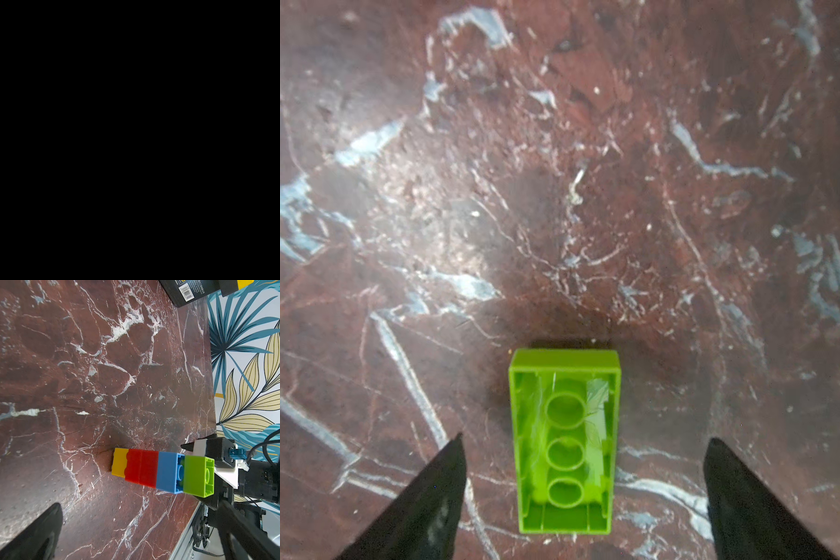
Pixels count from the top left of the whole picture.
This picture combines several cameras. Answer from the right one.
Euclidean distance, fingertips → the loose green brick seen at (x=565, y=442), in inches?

Around 0.4 inches

